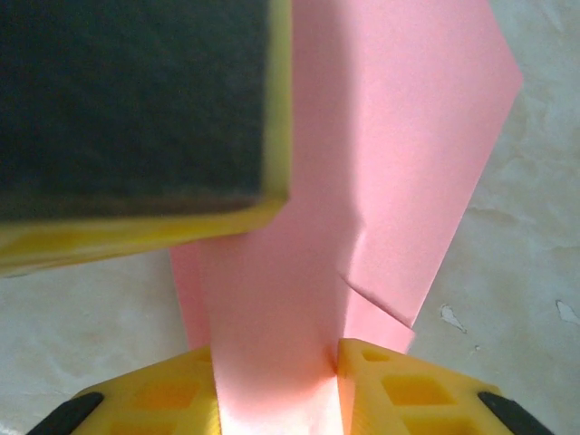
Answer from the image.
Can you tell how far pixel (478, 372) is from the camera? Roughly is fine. 13 cm
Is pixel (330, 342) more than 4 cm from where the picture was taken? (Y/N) Y
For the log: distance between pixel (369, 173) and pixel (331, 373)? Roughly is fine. 6 cm
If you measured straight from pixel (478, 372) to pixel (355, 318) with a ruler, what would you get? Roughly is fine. 5 cm
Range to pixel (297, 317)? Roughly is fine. 8 cm
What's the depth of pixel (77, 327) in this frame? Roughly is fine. 11 cm
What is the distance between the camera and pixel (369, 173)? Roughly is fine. 12 cm
